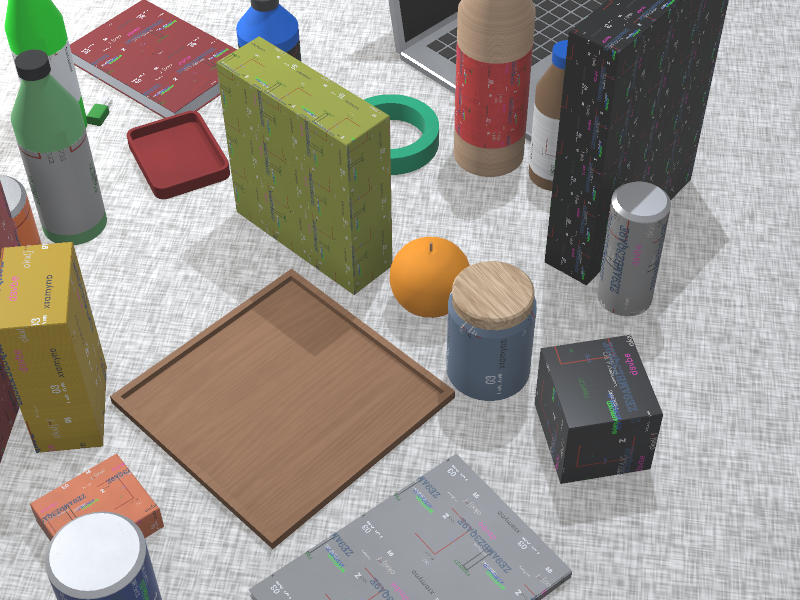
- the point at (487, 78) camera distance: 1.31 m
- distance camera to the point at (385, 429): 1.18 m
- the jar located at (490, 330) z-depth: 1.13 m
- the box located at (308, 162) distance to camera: 1.21 m
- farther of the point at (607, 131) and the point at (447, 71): The point at (447, 71)
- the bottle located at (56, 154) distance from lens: 1.25 m
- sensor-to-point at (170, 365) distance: 1.23 m
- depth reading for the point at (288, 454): 1.16 m
